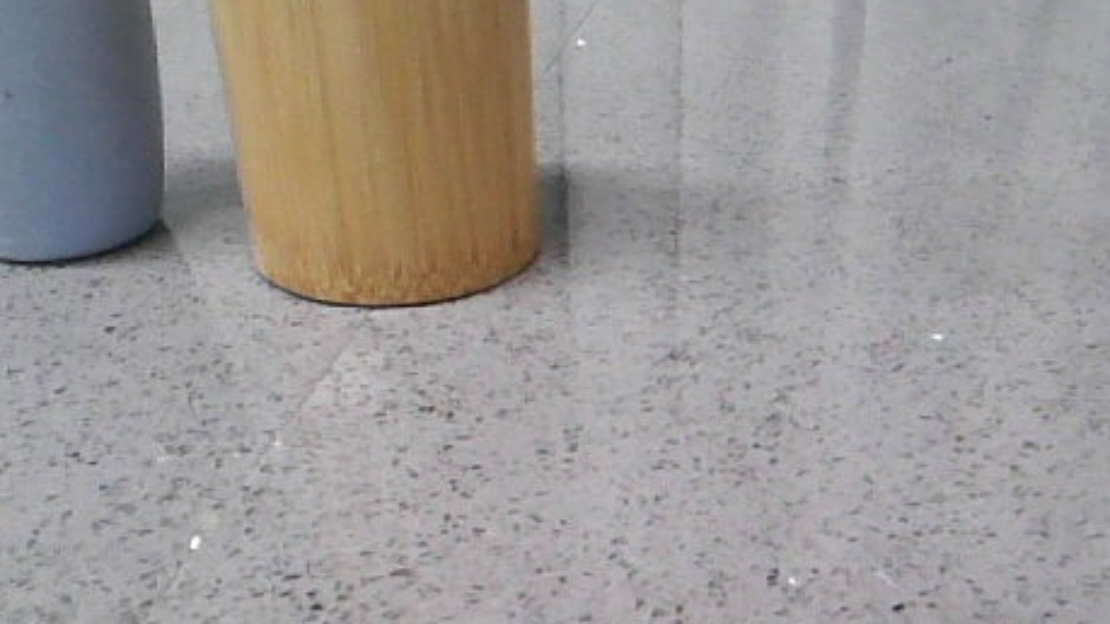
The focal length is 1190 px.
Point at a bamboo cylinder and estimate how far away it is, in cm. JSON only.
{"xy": [371, 20], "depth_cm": 27.8}
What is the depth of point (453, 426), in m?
0.268
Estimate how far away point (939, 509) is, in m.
0.243
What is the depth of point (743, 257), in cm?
34.7
